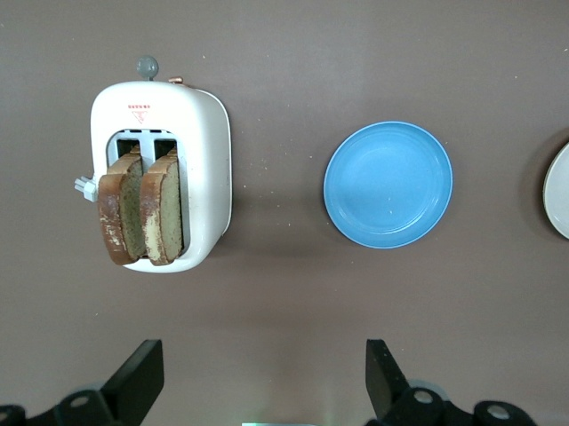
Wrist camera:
Teleop here, how wide is the blue plate so I can set the jaws? Tell me briefly.
I'd say 0.200m.
Report the depth value at the blue plate. Tell me briefly.
Roughly 0.547m.
Give me the direct distance from the blue plate at [388, 181] to the bread at [119, 185]. Tell me briefly.
Looks like 0.389m.
